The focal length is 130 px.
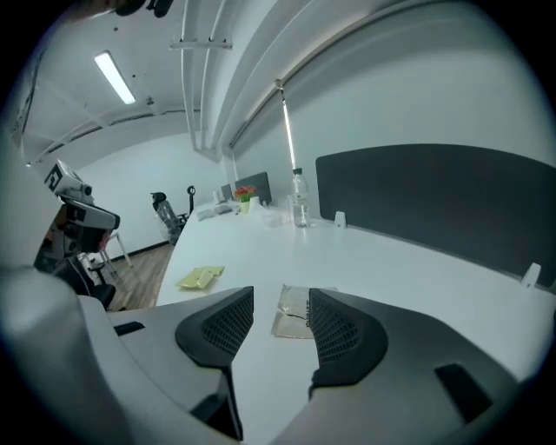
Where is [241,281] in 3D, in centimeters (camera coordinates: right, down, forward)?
(-8.1, 12.0, 26.5)

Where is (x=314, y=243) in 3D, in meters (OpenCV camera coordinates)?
(0.102, 0.053, 0.369)

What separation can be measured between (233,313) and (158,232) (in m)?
3.68

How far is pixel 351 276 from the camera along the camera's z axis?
22.5cm

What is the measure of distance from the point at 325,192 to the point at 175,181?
3.31 meters

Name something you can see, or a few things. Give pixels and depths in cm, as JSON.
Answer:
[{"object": "yellow wrapper", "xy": [201, 277], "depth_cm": 26.7}, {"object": "packet", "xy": [293, 324], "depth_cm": 15.8}]

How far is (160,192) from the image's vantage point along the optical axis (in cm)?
158.9

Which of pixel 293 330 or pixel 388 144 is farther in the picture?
pixel 388 144

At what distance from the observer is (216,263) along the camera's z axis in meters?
0.34

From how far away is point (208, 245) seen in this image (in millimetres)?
468

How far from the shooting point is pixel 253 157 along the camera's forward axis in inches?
62.05

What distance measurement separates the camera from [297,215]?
48.6 centimetres

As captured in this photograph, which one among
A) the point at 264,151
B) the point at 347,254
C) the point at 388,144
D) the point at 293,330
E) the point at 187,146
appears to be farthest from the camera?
the point at 187,146

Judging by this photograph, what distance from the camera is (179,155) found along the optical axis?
2363 mm

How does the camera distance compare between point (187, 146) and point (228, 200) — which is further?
point (187, 146)

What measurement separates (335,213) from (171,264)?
590 millimetres

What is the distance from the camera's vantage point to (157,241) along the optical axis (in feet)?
8.13

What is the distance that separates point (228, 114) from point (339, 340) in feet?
7.22
